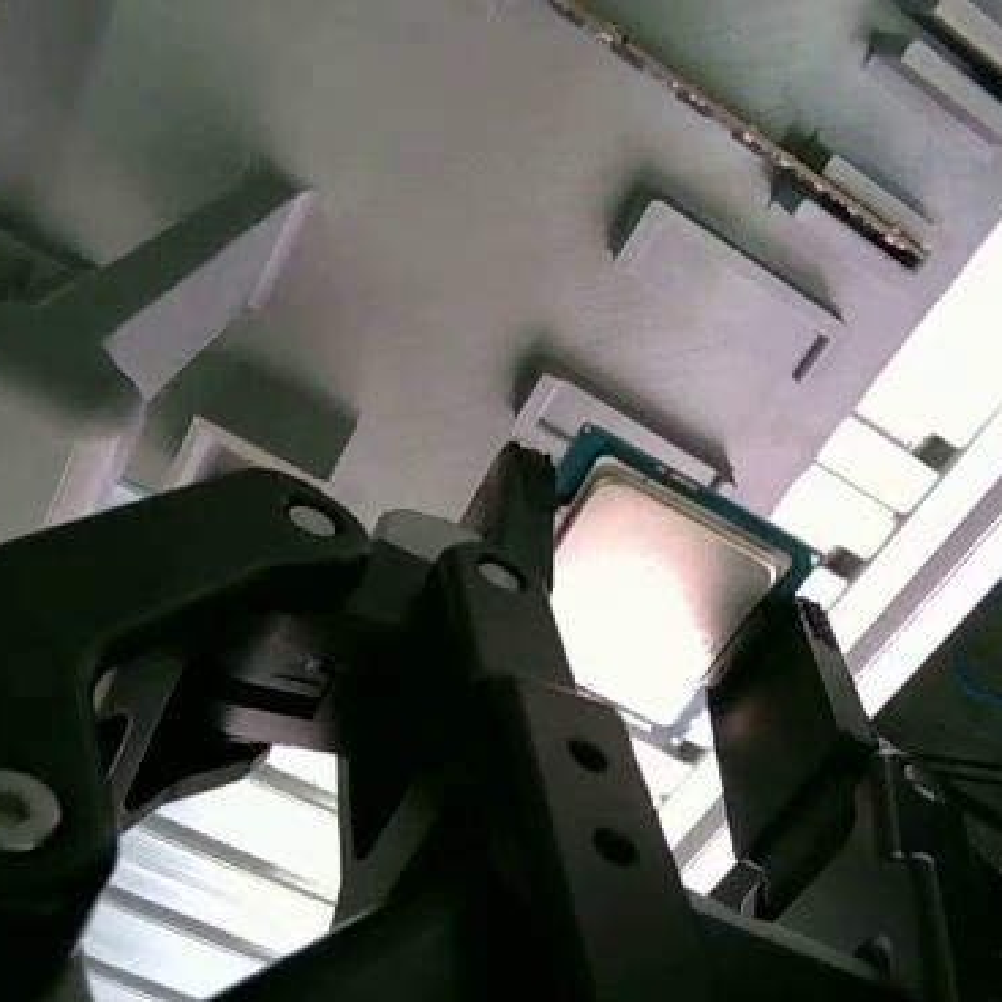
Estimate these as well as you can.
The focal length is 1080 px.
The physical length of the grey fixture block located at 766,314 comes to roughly 6 cm.
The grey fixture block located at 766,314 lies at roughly 26 cm from the camera.
